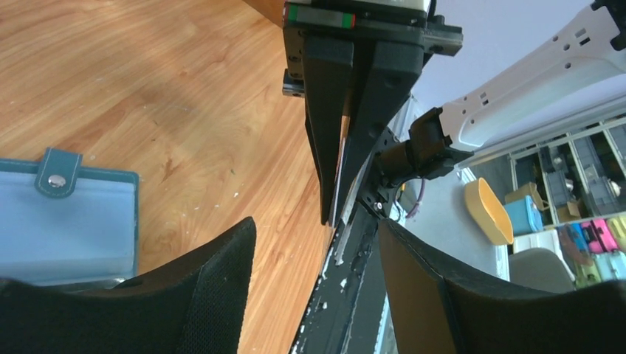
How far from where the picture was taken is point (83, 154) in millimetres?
236

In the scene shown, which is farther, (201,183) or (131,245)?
(201,183)

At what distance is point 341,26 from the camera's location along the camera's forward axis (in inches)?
5.12

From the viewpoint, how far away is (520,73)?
0.352 m

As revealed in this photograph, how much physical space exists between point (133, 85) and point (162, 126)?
45 millimetres

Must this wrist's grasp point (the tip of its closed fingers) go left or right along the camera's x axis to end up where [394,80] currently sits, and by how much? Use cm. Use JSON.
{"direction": "right", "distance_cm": 3.3}

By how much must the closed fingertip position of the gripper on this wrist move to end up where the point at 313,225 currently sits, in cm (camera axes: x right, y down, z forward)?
(-0.6, 3.8, 25.1)

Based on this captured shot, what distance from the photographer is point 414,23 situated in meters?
0.135

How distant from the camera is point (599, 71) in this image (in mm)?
301

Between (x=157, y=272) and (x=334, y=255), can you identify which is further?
(x=334, y=255)

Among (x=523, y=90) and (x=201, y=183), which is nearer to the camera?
(x=201, y=183)

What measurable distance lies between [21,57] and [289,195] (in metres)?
0.266

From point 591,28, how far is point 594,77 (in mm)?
45

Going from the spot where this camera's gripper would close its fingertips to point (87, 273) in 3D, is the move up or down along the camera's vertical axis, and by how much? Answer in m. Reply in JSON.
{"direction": "down", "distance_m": 0.047}

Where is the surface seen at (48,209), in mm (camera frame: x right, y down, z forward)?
(-185, 20, 216)

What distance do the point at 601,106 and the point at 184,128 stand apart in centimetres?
77.9

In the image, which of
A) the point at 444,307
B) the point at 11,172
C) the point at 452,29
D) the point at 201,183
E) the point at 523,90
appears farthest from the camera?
the point at 523,90

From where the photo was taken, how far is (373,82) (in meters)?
0.139

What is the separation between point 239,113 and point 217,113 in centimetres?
3.0

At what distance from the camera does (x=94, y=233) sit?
0.230m

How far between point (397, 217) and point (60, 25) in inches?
19.25

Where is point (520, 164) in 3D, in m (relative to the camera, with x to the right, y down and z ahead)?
(2.908, -0.223, 4.565)

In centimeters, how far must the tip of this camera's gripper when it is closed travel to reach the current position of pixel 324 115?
5.2

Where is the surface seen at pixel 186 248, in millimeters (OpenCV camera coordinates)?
(-118, 60, 282)

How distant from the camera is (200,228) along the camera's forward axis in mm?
297

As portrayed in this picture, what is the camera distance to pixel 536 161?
447.5 centimetres

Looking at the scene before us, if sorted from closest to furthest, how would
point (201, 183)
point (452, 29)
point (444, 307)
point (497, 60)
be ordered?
point (444, 307) < point (452, 29) < point (201, 183) < point (497, 60)
